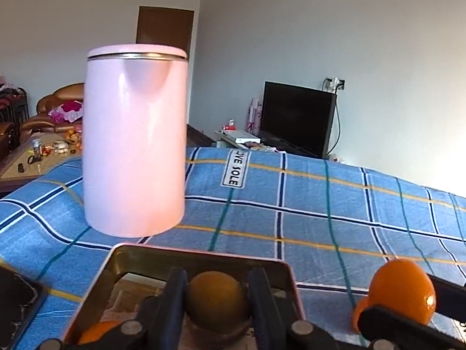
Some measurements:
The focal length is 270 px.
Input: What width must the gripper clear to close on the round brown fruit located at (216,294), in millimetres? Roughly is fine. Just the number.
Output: 24
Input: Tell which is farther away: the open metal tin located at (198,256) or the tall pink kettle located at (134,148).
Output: tall pink kettle
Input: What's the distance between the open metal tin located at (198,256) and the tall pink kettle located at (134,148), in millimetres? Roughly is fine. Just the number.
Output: 134
